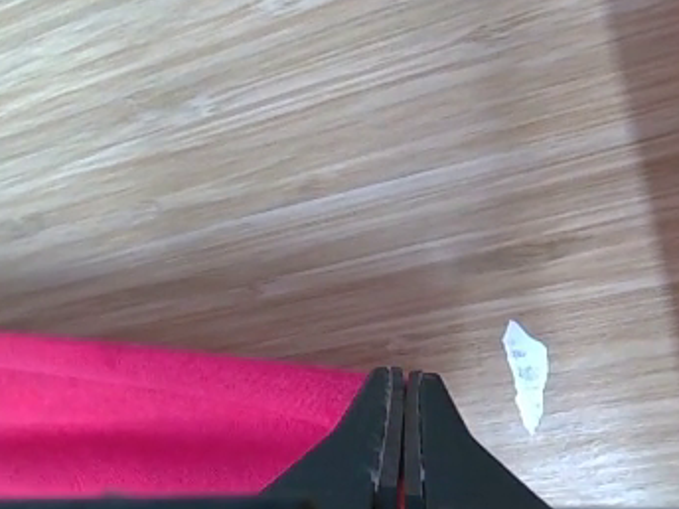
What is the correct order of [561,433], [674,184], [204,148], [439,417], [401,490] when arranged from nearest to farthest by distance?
1. [401,490]
2. [439,417]
3. [674,184]
4. [561,433]
5. [204,148]

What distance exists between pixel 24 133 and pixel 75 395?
77 millimetres

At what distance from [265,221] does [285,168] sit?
16mm

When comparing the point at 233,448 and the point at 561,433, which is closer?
the point at 561,433

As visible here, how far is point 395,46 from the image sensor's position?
0.620 feet

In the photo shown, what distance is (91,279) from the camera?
23.5 cm

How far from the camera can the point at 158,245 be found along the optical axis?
0.737 ft

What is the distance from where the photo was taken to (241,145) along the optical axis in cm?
20.9

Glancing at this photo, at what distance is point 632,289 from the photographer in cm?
17.8

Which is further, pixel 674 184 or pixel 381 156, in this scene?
pixel 381 156

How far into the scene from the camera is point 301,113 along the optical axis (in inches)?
7.92

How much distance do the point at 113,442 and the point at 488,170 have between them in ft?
0.444

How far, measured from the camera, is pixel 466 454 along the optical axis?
0.314 feet

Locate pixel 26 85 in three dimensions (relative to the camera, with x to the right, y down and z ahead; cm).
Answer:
(-8.8, -4.7, 23.1)

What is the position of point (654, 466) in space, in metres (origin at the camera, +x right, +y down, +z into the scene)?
(0.078, 0.053, 0.183)

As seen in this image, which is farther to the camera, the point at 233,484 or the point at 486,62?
the point at 233,484

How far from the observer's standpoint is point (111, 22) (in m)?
0.217

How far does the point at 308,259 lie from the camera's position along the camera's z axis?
8.19 inches

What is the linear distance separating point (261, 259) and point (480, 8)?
0.282 feet

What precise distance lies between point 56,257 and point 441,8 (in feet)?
0.441

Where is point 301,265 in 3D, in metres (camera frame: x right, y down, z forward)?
(-0.010, 0.003, 0.209)

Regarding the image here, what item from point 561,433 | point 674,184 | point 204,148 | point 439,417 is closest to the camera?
point 439,417

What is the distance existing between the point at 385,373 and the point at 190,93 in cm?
10.9
